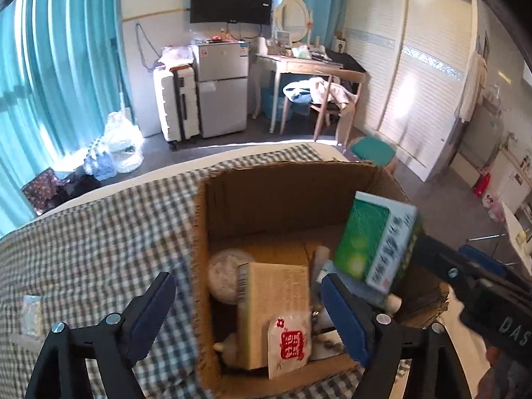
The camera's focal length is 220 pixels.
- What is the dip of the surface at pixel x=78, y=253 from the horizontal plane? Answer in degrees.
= 0
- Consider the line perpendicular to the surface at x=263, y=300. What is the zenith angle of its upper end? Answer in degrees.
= 21
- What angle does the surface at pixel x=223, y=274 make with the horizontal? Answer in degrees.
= 13
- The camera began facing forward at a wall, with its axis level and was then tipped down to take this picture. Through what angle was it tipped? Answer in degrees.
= 49
